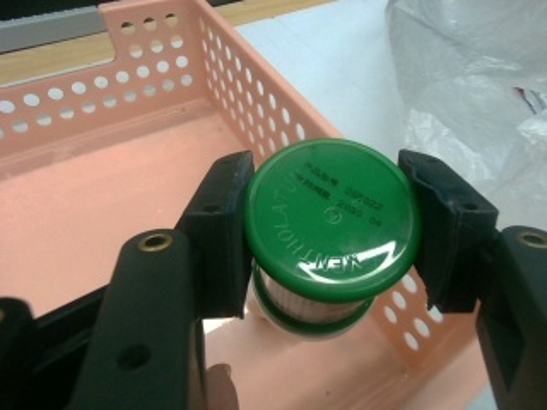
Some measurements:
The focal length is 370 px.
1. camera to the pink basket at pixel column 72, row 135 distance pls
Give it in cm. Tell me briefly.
Close to 29.1 centimeters.
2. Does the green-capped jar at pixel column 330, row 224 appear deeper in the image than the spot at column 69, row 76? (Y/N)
N
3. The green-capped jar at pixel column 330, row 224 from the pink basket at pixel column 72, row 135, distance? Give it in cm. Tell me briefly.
The distance is about 27.8 centimeters.
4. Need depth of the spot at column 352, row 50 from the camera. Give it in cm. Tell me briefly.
It's roughly 37.4 centimeters from the lens.
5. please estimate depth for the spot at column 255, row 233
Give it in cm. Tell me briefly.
7.2 centimeters, roughly.
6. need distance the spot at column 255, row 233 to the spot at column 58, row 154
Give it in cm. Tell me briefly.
About 26.4 centimeters, straight-line.
